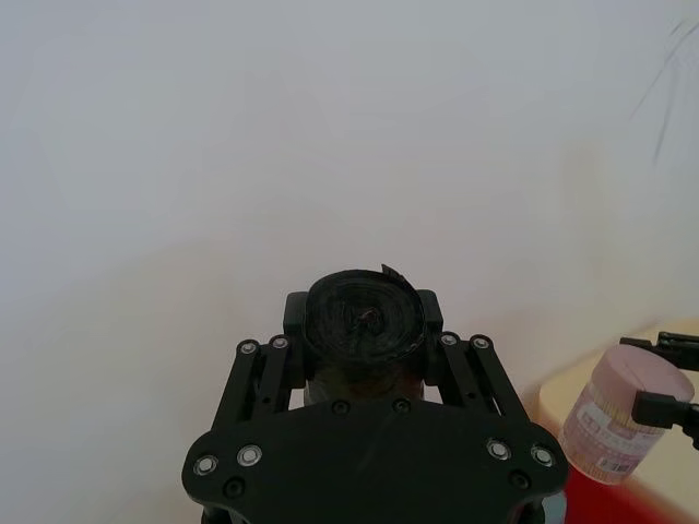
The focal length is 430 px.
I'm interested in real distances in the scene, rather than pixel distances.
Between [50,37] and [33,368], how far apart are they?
172 mm

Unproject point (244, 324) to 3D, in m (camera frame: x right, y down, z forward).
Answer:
(-0.071, 0.041, 0.291)

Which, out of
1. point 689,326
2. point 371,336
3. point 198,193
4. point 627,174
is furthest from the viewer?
point 689,326

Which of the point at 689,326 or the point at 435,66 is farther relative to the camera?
the point at 689,326

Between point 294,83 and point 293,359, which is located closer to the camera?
point 293,359

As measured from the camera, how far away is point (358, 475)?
0.303 ft

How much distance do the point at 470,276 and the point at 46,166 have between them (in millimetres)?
320

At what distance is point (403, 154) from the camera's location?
1.044 feet

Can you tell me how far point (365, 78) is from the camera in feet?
0.953

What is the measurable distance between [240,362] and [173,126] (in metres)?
0.158

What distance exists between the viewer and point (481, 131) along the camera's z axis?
34.8 centimetres

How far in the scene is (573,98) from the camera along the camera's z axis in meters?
0.385

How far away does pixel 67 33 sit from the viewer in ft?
0.685

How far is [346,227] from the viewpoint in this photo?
30.5 centimetres

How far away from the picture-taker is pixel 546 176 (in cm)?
40.1

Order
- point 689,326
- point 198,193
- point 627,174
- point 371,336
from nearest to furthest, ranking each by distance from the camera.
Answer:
point 371,336
point 198,193
point 627,174
point 689,326

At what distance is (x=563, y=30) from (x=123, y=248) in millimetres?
379

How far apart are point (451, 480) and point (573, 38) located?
40.3cm

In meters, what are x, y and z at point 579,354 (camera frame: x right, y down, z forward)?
(0.283, 0.111, 0.524)

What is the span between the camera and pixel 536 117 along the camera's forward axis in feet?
1.215

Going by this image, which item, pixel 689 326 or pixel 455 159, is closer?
pixel 455 159

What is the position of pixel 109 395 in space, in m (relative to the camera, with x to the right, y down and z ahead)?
(-0.146, 0.081, 0.260)

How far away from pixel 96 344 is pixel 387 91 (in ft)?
0.810
